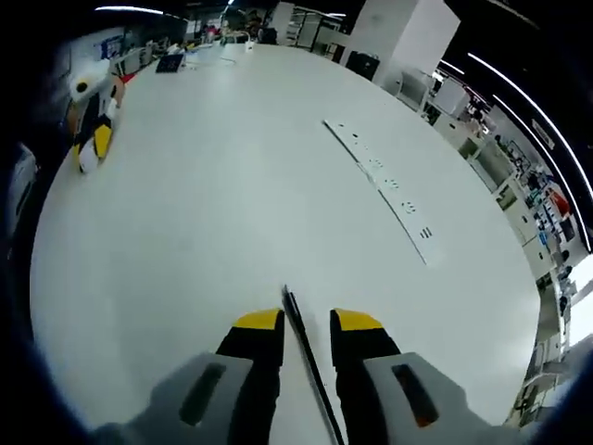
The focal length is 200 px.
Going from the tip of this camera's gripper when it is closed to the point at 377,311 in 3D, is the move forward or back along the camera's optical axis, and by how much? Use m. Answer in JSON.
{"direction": "forward", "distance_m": 0.028}

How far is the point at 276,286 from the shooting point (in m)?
0.148

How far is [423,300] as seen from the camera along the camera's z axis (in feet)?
0.565

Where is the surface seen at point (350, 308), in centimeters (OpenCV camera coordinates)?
(3.7, 6.9, 15.2)

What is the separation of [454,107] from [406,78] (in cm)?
69.9

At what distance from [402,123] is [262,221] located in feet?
1.738

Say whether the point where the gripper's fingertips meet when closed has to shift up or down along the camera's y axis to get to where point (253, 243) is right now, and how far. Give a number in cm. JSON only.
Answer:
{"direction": "up", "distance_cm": 4.1}

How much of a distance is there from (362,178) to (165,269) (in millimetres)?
252

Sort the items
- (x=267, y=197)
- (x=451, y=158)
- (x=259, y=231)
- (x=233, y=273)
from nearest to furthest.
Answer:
1. (x=233, y=273)
2. (x=259, y=231)
3. (x=267, y=197)
4. (x=451, y=158)

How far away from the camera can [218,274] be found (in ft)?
0.459

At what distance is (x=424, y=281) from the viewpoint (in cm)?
18.6

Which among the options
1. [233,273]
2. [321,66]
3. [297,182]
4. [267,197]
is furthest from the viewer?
[321,66]

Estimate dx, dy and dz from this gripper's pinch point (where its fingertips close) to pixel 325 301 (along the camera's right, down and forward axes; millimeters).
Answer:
(4, 6, 23)

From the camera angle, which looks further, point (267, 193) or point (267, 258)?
point (267, 193)

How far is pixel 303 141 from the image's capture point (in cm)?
26.7

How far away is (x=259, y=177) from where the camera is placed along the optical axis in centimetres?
20.6

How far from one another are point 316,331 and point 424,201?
0.254m

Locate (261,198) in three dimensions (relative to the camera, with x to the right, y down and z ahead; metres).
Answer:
(-0.045, -0.027, 0.191)

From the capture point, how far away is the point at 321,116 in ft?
1.108

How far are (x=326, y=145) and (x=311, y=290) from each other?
8.51 inches

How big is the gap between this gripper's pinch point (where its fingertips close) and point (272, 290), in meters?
0.042

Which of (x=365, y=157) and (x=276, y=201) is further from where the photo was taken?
(x=365, y=157)

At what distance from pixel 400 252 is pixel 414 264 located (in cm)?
2.3

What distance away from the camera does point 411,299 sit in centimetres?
17.0

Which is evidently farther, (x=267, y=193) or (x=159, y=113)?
(x=159, y=113)

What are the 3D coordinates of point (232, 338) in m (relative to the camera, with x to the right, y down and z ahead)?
(-0.034, 0.051, 0.073)

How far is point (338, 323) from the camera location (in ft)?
0.305
